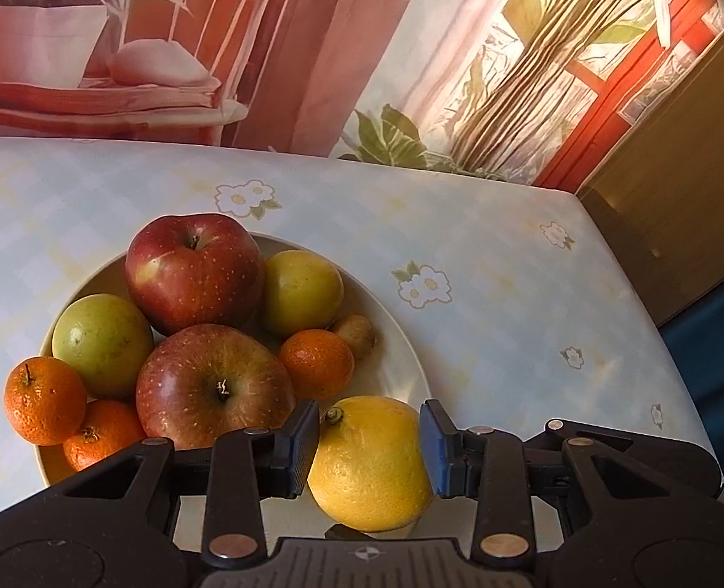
distance camera the point at column 655, row 4
(in millimeters) Reply in plain English.
Answer: 370 mm from the camera.
Of the two, the point at column 607, row 395 and the point at column 232, row 331, which is closest to the camera? Reply in plain English.
Answer: The point at column 232, row 331, by the look of it.
Where along the depth axis is the point at column 474, row 420, counting from the camera? (in millimeters) Reply in plain English.
Answer: Around 276 mm.
Give the depth of the point at column 556, row 271 relative to the camera. (in millimeters) Reply in plain English.
Answer: Around 403 mm.
distance camera the point at column 614, row 61
(in millimeters) Reply in plain English.
Answer: The camera is 445 mm from the point at column 614, row 61.
How far away from the viewer does the point at column 265, row 224 sit? (in millimeters) Reply in plain English.
Answer: That's 300 mm.
In three-dimensional space, how far apart are the point at column 614, row 61 and the point at column 655, row 4? (in millimeters) Reply in plain English.
Answer: Around 97 mm, point to point.
how far away is the point at column 265, row 224 from the point at column 556, row 271
(in millimeters) Reply in plain English.
Answer: Roughly 267 mm in a straight line.
